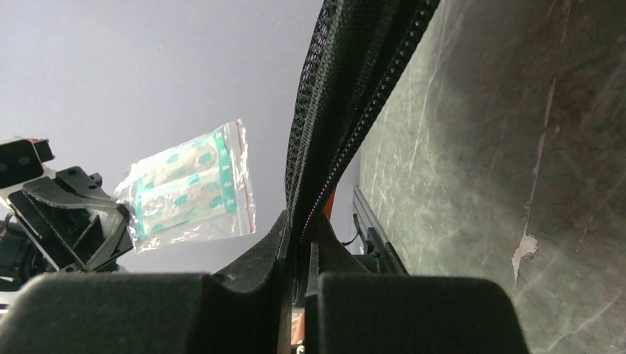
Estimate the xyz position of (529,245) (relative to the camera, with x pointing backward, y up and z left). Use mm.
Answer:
(-178, -39, -118)

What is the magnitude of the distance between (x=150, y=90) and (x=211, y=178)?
1.702ft

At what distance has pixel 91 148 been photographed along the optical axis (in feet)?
2.256

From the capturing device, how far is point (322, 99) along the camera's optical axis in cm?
8.9

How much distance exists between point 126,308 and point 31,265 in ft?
1.408

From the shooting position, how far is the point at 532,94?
0.575ft

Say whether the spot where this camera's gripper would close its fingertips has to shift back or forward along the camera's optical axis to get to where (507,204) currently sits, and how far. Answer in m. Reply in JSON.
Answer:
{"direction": "forward", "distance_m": 0.048}

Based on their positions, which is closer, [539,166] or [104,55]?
[539,166]

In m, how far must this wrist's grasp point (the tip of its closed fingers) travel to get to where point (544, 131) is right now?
0.132

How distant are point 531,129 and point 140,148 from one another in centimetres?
72.3

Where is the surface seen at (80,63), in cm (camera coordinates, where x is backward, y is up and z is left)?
(-63.9, 22.7, 48.2)

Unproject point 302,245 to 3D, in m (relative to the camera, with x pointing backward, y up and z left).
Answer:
(-0.097, -0.021, 0.005)

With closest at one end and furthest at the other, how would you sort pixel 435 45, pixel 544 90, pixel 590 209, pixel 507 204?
pixel 590 209, pixel 544 90, pixel 507 204, pixel 435 45

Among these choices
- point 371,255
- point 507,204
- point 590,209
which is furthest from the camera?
point 371,255

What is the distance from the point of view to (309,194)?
0.336ft

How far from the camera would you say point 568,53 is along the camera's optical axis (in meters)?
0.151

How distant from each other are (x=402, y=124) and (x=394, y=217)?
0.418 ft

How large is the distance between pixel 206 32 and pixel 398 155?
0.472m

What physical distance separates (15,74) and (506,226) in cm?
88.0

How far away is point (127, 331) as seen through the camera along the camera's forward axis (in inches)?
1.16

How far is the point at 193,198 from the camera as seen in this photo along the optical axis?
25.3 centimetres

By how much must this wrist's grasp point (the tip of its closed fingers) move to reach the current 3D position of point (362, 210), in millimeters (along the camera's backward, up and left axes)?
(-496, -52, -93)

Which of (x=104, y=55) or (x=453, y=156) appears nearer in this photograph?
(x=453, y=156)

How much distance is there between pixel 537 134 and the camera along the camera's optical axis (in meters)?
0.172

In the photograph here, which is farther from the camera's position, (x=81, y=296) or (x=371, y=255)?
(x=371, y=255)

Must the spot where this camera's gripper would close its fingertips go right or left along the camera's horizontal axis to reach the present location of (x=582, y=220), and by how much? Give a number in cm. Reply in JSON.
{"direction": "right", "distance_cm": 12.6}

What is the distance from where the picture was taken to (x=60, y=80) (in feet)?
2.120
